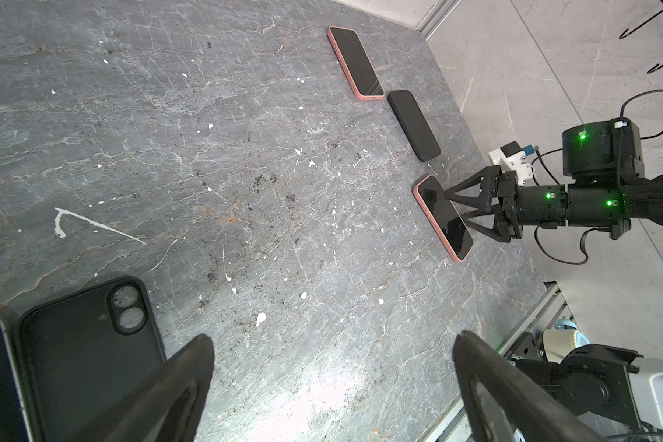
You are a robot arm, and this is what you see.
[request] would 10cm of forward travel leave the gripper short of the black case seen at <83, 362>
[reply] Nope
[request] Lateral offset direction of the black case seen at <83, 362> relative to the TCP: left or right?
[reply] left
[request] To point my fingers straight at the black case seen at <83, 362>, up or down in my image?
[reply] down
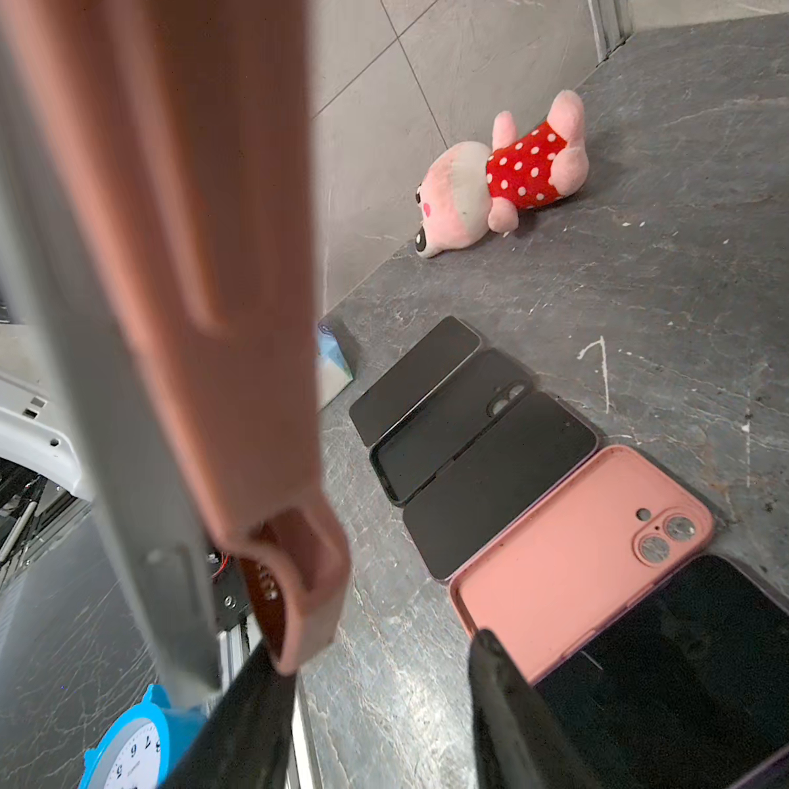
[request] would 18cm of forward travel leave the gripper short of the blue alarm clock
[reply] Nope
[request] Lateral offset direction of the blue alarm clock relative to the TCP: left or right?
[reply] left
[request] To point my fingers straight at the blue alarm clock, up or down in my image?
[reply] down
